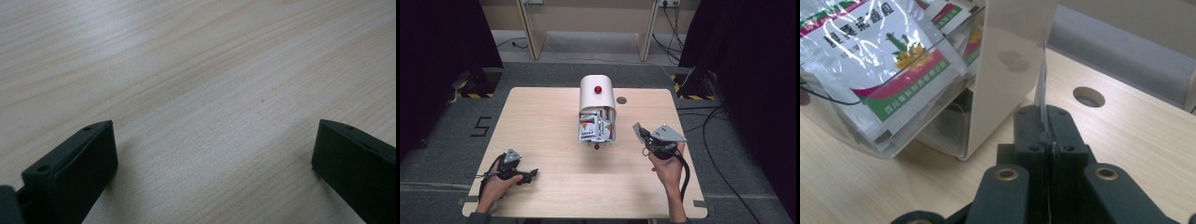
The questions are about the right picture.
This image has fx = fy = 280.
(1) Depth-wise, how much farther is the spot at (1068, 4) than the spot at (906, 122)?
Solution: Something like 134.1cm.
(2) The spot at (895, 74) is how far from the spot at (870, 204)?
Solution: About 14.0cm, straight-line.
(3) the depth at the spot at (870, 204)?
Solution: Depth: 24.9cm.
